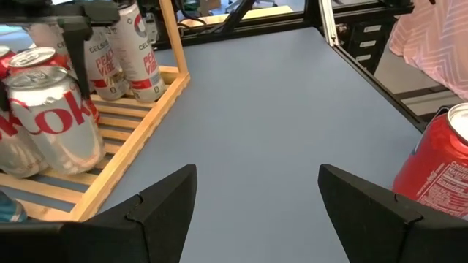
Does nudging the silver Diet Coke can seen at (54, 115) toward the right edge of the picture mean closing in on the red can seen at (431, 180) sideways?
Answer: yes
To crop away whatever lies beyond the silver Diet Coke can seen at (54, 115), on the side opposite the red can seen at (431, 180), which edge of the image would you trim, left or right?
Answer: left
